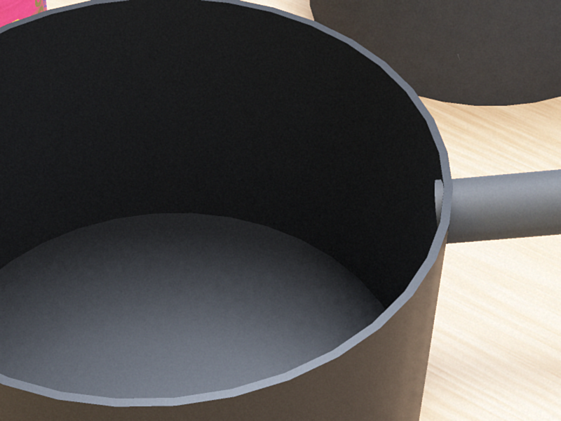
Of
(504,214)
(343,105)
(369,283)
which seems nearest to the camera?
(504,214)

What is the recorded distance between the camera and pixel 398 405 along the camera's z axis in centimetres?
54.6

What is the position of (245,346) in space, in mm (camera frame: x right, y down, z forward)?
(-14, 54, 636)

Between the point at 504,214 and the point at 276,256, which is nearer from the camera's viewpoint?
the point at 504,214

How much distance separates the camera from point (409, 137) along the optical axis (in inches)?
22.95

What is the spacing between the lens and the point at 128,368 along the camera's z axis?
24.70 inches

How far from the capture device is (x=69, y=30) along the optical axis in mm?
614

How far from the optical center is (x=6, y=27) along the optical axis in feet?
1.97

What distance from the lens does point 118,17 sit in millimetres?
617

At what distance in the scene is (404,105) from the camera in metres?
0.58

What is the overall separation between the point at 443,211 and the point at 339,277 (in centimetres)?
13.7

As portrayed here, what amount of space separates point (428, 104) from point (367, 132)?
0.14 metres

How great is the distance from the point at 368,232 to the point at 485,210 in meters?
0.11

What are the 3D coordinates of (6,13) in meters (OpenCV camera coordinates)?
(-0.121, -0.087, 0.717)

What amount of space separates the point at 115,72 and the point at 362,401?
7.39 inches

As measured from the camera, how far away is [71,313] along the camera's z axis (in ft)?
2.12

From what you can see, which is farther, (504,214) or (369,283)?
(369,283)

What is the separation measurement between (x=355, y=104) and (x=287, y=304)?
0.09m

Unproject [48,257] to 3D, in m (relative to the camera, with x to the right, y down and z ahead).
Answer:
(-0.096, 0.020, 0.669)

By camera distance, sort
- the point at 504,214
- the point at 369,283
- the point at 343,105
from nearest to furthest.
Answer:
1. the point at 504,214
2. the point at 343,105
3. the point at 369,283

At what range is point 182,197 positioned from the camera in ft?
2.24
